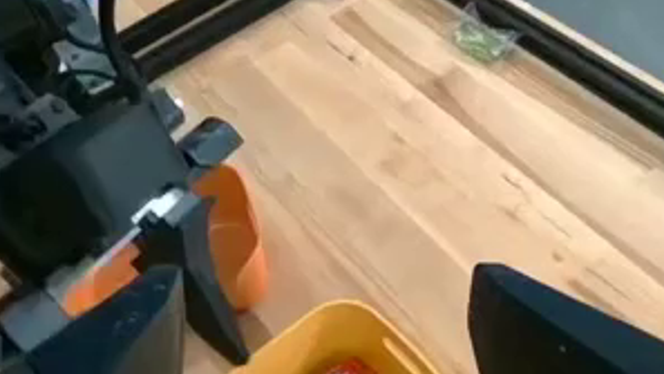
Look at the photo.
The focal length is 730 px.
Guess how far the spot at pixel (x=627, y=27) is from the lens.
The spot at pixel (x=627, y=27) sits about 199 centimeters away.

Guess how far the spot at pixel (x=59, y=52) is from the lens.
The spot at pixel (x=59, y=52) sits about 69 centimeters away.

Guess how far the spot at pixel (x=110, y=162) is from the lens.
The spot at pixel (x=110, y=162) sits about 25 centimeters away.

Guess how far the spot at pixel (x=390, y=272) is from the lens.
The spot at pixel (x=390, y=272) sits about 53 centimeters away.

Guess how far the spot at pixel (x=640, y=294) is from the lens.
The spot at pixel (x=640, y=294) sits about 49 centimeters away.

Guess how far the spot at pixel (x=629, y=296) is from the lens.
The spot at pixel (x=629, y=296) sits about 49 centimeters away.

